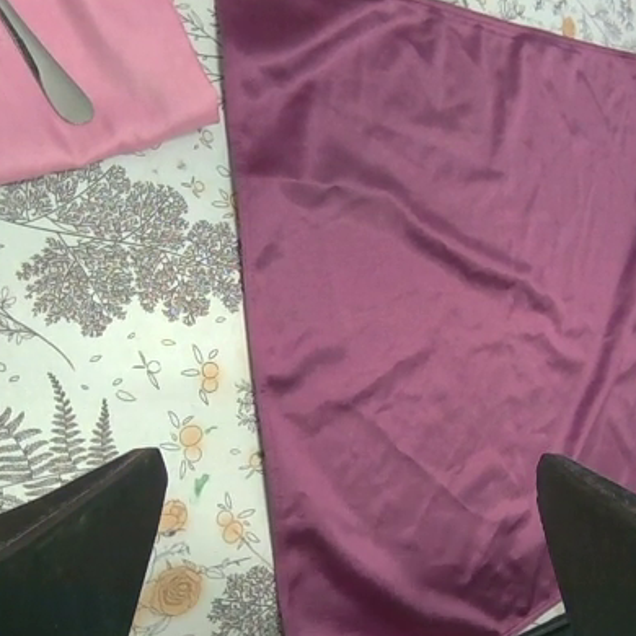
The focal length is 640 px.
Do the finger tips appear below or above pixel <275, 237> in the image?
The finger tips appear below pixel <275, 237> in the image.
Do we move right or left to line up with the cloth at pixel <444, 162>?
Right!
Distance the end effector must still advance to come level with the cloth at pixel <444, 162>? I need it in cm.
33cm from the fingertips.
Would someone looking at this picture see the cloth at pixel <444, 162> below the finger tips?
No.
